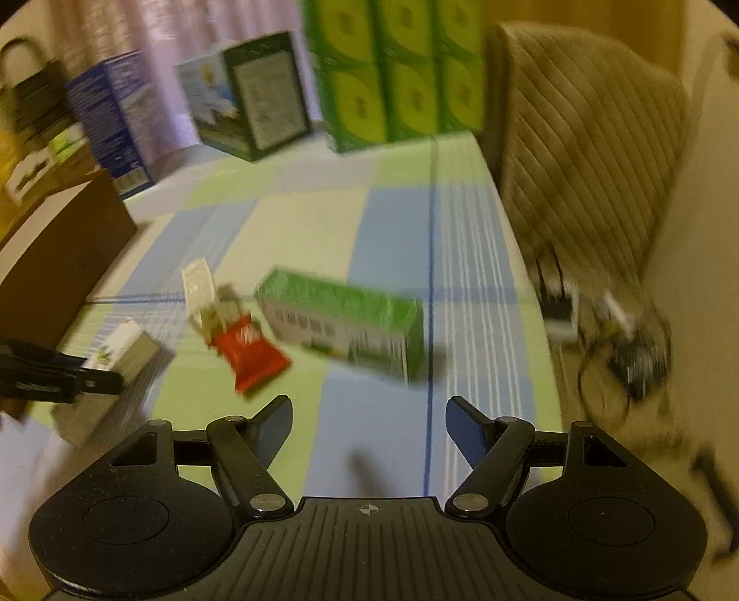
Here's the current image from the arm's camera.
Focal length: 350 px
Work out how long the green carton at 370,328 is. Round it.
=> about 12 cm
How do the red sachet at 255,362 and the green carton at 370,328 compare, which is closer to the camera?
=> the green carton
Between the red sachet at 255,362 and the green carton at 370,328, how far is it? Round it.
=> about 10 cm
